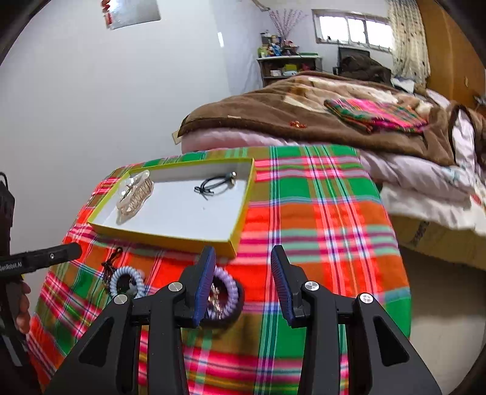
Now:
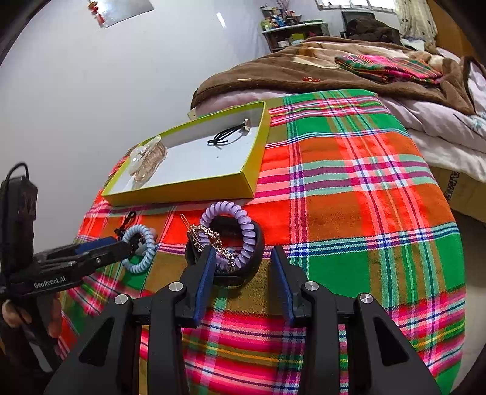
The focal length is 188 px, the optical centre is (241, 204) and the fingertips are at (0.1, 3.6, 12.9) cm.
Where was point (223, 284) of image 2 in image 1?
[209, 327]
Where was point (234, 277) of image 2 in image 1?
[219, 322]
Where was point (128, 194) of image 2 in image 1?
[117, 231]
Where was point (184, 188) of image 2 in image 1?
[173, 241]
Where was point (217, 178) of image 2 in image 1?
[205, 241]
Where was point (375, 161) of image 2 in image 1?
[345, 232]
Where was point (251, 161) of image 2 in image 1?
[238, 227]
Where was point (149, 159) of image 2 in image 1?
[136, 195]
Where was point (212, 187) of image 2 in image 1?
[199, 245]
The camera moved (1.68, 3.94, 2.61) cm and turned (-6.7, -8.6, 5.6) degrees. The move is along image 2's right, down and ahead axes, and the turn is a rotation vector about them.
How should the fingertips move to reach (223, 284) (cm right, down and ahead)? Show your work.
Match in image 1: (209, 327)
Lens distortion: too large to triangulate
Depth by eye: about 12.3 cm
Right of the camera: about -1.3 cm
Down from the camera: about 5.6 cm
From the fingertips = (right, down, depth) - fingertips = (-1.3, 5.6, 12.3) - (0.1, 3.6, 12.9) = (-1.4, 2.0, -0.6) cm
Between the fingers? maybe
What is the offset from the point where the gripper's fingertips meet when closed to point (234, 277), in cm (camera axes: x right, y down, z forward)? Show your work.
Match in image 1: (219, 322)
Lens distortion: significant, but it mostly cancels in the depth
With the camera's turn undone = (219, 322) rotated by (6.7, 8.6, -5.6) degrees = (258, 293)
Shift in x = 258 - 234 = 24 px
Pixels from centre = 258 - 241 = 17 px
Depth = (focal length * move right - pixels from centre * move ahead) / shift = (188 * 1.68 - 17 * 2.61) / 24 = (315.84 - 44.37) / 24 = 271.47 / 24 = 11.3 cm
Right of the camera: about -0.4 cm
Down from the camera: about 4.7 cm
From the fingertips = (right, down, depth) - fingertips = (-0.4, 4.7, 11.3) - (0.1, 3.6, 12.9) = (-0.5, 1.1, -1.6) cm
Between the fingers? yes
